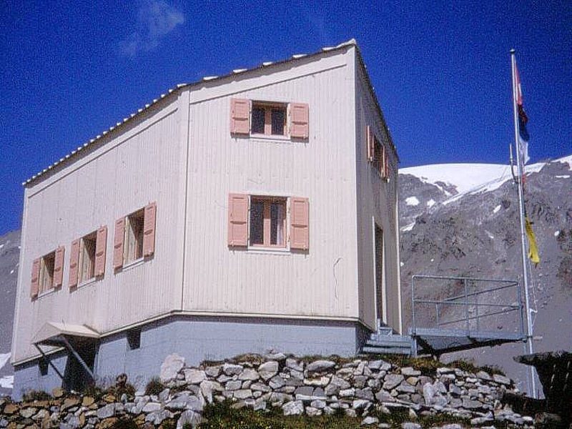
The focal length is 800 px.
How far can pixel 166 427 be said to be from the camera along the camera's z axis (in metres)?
17.3

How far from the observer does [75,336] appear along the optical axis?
22797 millimetres

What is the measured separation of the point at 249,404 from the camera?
703 inches

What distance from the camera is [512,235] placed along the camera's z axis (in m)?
73.3

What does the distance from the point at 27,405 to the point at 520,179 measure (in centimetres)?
1478

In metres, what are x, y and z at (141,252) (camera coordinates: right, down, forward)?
(-4.12, 1.09, 22.86)

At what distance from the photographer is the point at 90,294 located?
24016mm

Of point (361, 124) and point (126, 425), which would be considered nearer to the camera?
point (126, 425)

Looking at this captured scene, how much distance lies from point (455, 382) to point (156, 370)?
732 cm

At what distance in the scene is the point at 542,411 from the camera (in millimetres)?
17766

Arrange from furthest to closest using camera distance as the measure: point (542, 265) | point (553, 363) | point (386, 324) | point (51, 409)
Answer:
point (542, 265) > point (386, 324) > point (51, 409) > point (553, 363)

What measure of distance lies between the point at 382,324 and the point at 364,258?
2271mm

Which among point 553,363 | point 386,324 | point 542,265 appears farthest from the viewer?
point 542,265

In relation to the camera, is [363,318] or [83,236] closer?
[363,318]

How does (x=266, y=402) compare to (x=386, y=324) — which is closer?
(x=266, y=402)

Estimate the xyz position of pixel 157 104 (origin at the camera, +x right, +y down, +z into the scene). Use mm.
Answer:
(-3692, -3157, 22984)

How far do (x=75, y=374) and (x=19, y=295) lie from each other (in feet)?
17.1

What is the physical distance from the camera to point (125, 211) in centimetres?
2331

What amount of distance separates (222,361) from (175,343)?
1.34 m

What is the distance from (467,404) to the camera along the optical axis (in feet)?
60.5

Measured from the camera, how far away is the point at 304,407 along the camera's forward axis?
17.8m

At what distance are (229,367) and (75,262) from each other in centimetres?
851

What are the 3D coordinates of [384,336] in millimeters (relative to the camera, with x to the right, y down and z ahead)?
(2601, 3225, 21141)
